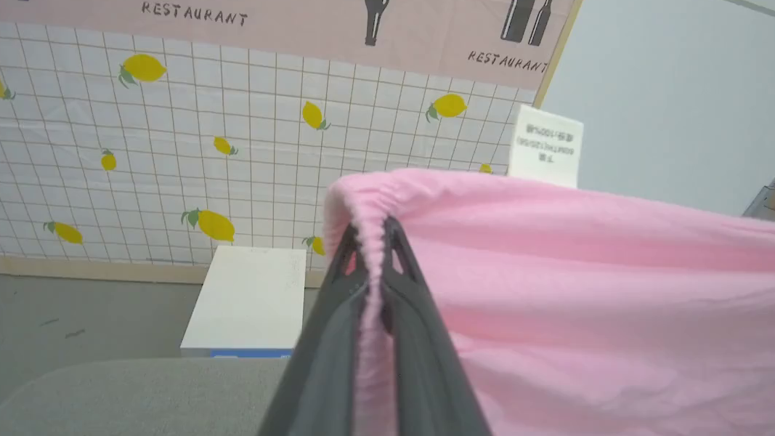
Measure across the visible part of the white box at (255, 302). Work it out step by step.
Physical size ~ 22.1 cm
Endpoints: (197, 300), (303, 305)
Apparent size = sqrt((303 - 197)**2 + (305 - 300)**2) = 106 px
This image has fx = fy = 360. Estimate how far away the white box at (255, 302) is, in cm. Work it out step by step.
Distance from the camera = focal length * physical size / apparent size = 360 * 22.1 / 106 = 75.1 cm
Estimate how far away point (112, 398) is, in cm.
36.8
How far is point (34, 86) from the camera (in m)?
0.637
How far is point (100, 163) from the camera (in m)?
0.735
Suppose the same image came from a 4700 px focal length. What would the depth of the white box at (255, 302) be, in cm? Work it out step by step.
Distance from the camera = focal length * physical size / apparent size = 4700 * 22.1 / 106 = 979.9 cm
